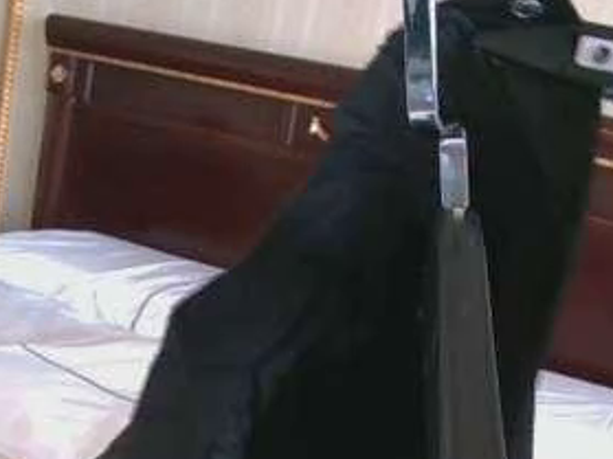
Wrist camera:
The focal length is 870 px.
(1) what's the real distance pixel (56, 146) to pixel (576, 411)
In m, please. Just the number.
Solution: 1.566
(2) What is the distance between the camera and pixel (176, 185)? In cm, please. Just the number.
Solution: 223.0
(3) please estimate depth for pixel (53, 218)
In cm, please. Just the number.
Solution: 241.5
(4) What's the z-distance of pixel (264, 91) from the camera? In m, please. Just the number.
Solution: 2.096
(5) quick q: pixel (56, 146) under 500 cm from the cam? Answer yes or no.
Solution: yes
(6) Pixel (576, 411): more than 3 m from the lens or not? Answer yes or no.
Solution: no
